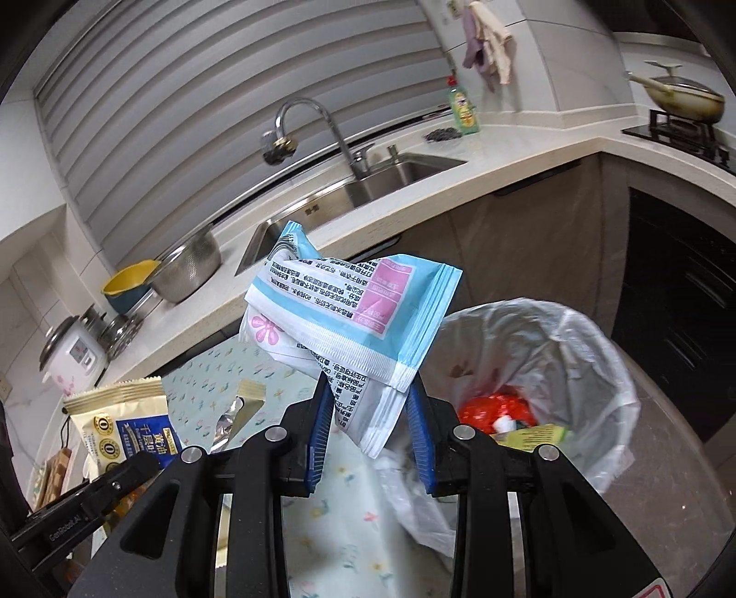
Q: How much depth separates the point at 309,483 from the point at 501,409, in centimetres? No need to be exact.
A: 31
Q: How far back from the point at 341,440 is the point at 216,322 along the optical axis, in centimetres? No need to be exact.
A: 24
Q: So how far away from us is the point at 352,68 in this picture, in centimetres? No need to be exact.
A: 75
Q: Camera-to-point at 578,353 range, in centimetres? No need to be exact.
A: 23
